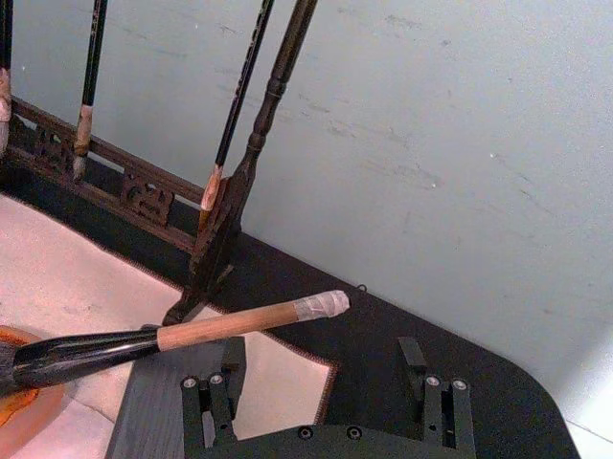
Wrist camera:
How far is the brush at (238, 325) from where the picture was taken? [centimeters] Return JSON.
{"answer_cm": 22.3}

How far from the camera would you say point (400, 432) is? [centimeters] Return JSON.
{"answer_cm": 30.0}

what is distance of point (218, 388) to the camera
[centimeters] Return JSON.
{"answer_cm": 13.3}

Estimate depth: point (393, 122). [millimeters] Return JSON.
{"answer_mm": 400}

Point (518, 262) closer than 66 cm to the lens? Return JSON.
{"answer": true}

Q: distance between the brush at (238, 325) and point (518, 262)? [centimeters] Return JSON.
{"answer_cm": 33.7}

